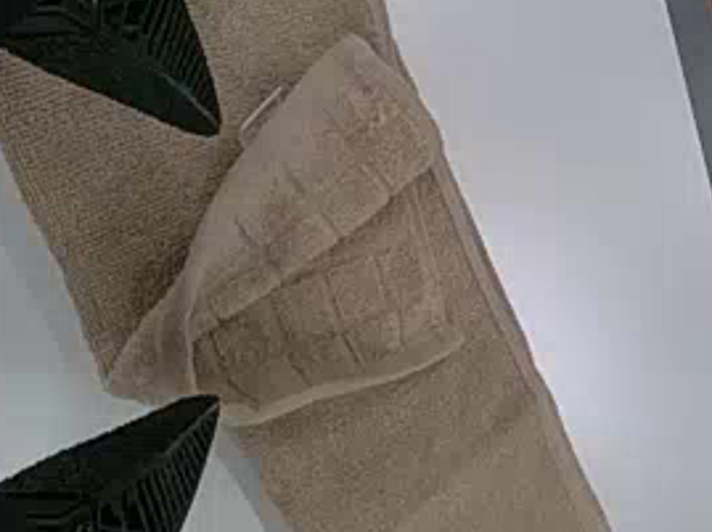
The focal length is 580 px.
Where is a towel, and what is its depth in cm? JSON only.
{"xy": [281, 279], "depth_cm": 25.8}
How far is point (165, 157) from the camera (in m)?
0.24
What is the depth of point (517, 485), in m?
0.34
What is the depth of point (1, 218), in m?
0.21
